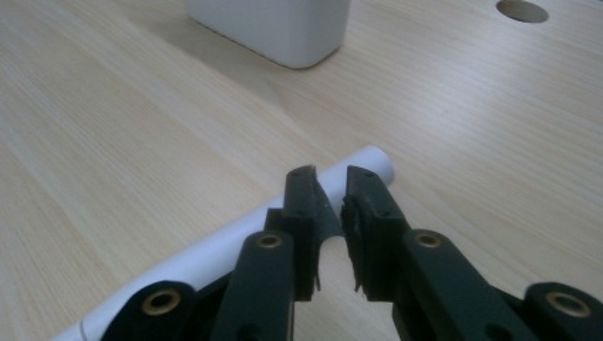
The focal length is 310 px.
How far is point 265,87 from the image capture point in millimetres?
229

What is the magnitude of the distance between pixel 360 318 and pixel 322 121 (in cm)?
12.4

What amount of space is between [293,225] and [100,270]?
4.94 inches

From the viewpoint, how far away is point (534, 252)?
0.160 meters

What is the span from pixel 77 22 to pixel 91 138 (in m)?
0.153

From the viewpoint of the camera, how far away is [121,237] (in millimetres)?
159

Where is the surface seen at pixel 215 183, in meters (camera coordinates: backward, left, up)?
(-0.180, 0.050, -0.008)

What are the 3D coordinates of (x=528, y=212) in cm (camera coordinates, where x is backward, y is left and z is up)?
(-17.4, -12.9, -2.4)

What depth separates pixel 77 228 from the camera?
162 mm

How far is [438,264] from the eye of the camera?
0.201 ft

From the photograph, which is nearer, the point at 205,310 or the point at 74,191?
the point at 205,310

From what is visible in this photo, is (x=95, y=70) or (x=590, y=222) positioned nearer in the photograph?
(x=590, y=222)

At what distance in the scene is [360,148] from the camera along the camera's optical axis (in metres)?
0.198

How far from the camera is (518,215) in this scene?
0.172 metres

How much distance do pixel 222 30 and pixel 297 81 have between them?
0.083 meters

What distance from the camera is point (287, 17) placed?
0.205m

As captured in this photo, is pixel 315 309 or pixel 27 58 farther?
pixel 27 58
